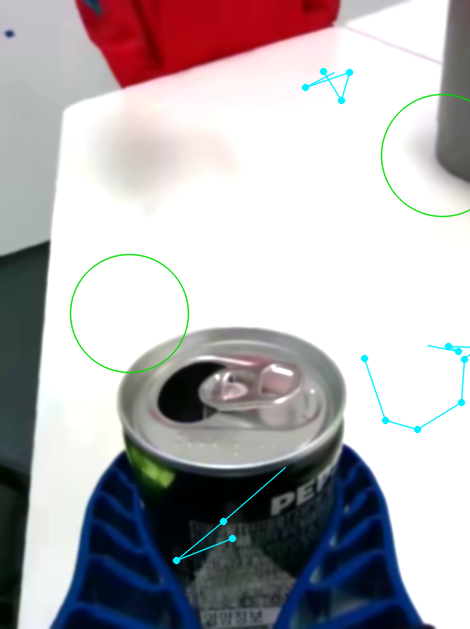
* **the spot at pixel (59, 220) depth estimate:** 0.470 m
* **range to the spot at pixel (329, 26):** 0.792 m
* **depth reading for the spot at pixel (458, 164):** 0.382 m
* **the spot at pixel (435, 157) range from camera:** 0.424 m
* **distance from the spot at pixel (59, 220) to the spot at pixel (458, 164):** 0.439 m
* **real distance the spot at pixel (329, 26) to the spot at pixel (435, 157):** 0.554 m
